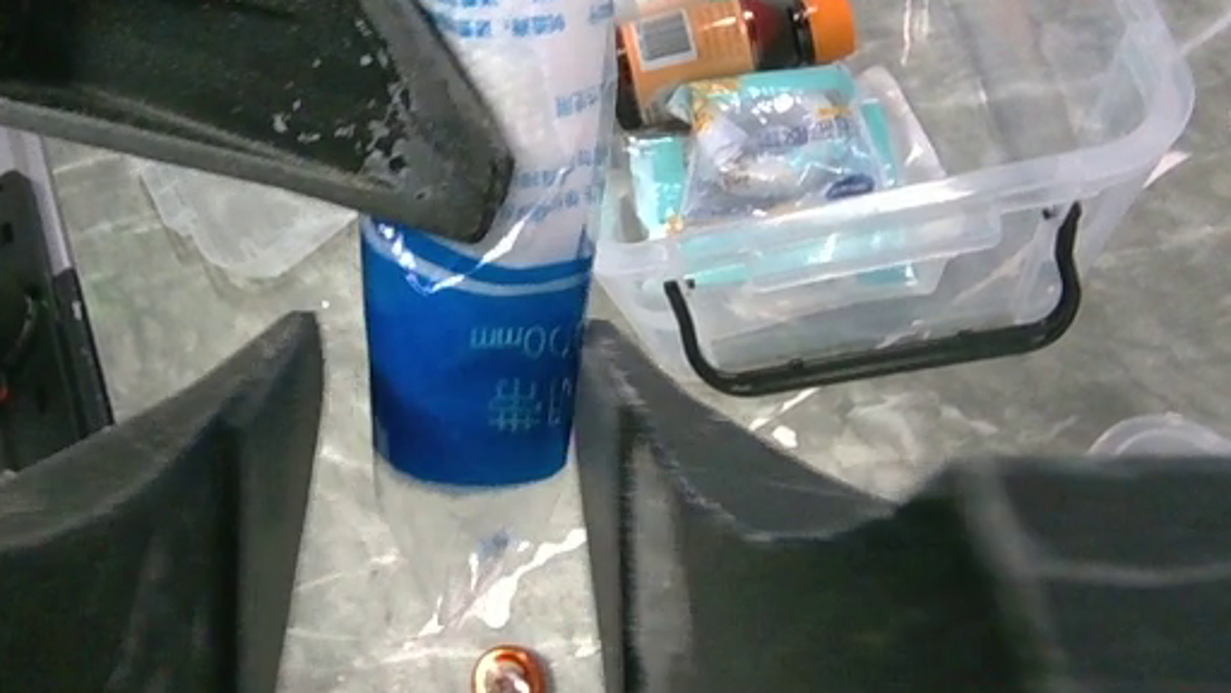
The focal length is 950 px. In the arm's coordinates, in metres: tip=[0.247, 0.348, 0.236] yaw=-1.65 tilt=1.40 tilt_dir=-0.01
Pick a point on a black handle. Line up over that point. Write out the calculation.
Black handle: pixel (1025, 338)
Spot straight below the gripper: (464, 323)
Offset right in the picture ≈ 0.107 m
Offset up in the picture ≈ 0.041 m
Picture right, in the arm's axes = (cos(yaw), sin(yaw)) = (cos(-1.65), sin(-1.65)) = (-0.079, -0.997)
Picture up, in the arm's axes = (-sin(yaw), cos(yaw)) = (0.997, -0.079)
Move = offset right · picture right + offset up · picture up = 0.107 · (-0.079, -0.997) + 0.041 · (0.997, -0.079) = (0.032, -0.110) m
Target = tip + move = (0.247, 0.348) + (0.032, -0.110) = (0.279, 0.238) m
Length of the move = √(0.032² + (-0.110)²) = 0.115 m
Lined up before moving (within 0.02 m)? 0.115 ≥ 0.02, so no
